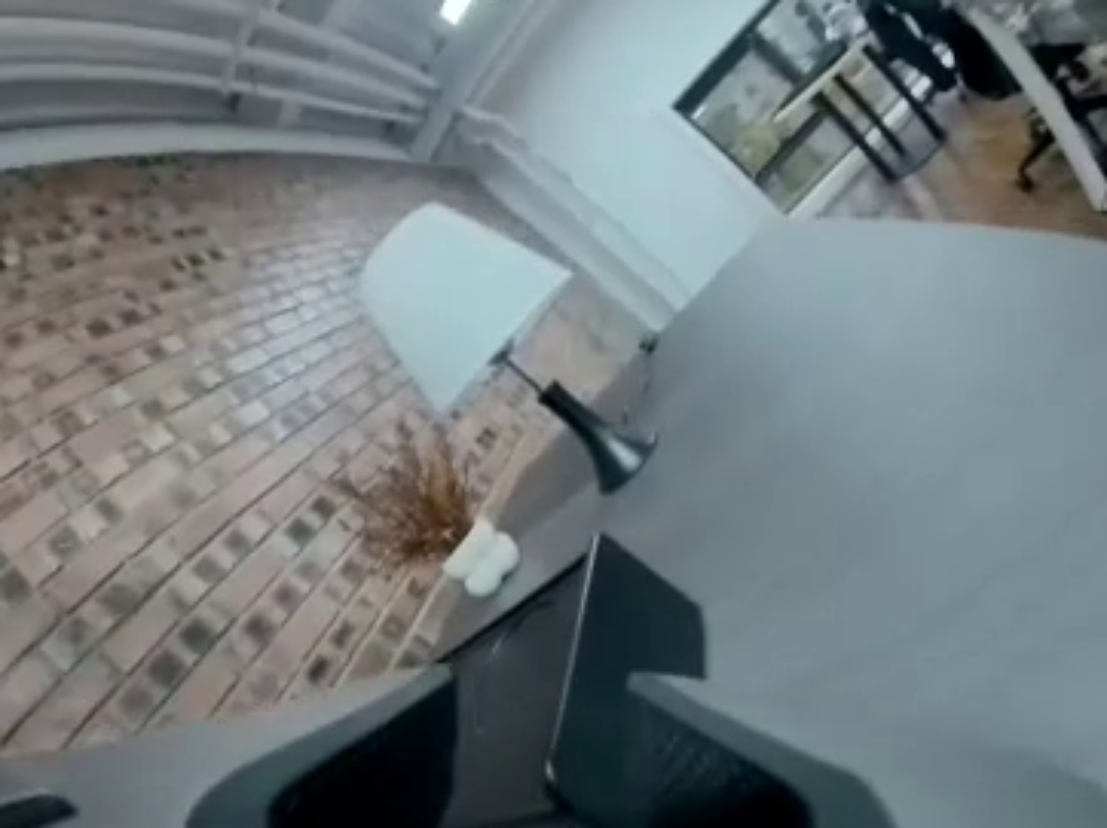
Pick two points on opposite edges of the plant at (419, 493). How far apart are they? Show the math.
Real size ≈ 18.4 cm
Endpoints: (361, 544), (461, 459)
Size in pixels = √((461 − 361)² + (544 − 459)²) = 131 px
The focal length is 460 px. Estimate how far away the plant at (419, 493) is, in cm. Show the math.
Depth = focal length × real size / size in pixels = 460 × 18.4 / 131 = 64.6 cm
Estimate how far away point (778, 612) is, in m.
0.21
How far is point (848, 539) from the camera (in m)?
0.20
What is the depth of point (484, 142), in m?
3.00
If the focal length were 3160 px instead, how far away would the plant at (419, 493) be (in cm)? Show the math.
Depth = focal length × real size / size in pixels = 3160 × 18.4 / 131 = 443.8 cm
